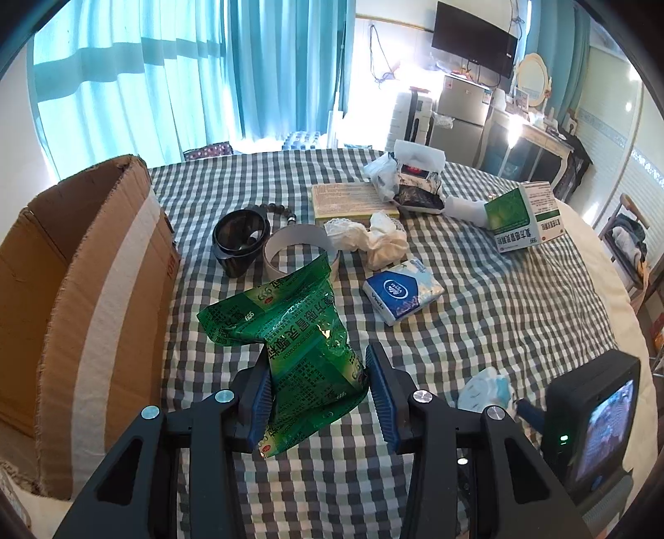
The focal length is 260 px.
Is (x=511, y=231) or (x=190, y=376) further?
(x=511, y=231)

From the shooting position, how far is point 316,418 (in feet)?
0.33

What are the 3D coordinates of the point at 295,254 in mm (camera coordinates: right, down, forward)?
(-31, -34, 290)

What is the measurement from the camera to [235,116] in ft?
5.18

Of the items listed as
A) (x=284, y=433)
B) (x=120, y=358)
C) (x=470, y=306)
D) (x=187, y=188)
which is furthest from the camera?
(x=187, y=188)

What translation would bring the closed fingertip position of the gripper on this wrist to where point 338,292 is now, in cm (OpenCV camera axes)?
(1.6, -2.6, 12.6)

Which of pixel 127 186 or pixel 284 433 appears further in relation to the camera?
pixel 127 186

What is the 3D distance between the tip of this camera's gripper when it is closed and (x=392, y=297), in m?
0.12

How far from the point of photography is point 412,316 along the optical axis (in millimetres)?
250

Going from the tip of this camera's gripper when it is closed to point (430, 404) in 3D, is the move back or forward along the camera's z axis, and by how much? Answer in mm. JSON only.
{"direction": "back", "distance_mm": 60}

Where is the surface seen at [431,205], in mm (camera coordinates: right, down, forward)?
(148, -106, 312)

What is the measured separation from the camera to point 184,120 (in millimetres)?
1085

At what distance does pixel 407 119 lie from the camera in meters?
1.26

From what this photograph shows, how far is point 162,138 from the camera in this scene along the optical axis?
0.87m

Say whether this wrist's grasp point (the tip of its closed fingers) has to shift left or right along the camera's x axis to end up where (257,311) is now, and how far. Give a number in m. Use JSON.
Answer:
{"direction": "left", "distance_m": 0.030}

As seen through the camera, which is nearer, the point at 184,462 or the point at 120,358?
the point at 120,358

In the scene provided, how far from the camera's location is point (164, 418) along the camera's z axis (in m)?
0.06

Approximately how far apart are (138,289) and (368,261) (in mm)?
218

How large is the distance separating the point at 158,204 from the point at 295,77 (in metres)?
1.87

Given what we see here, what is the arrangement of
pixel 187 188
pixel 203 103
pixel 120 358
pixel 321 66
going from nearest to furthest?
pixel 120 358
pixel 187 188
pixel 203 103
pixel 321 66

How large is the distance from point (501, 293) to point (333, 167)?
1.002 ft

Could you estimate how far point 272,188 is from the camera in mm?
353

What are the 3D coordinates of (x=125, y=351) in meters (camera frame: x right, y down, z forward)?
(-0.134, 0.046, 0.131)

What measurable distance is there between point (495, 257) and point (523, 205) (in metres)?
0.08

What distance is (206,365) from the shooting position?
20.6cm

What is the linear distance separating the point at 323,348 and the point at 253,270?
19.2 cm

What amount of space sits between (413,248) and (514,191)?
0.514 feet
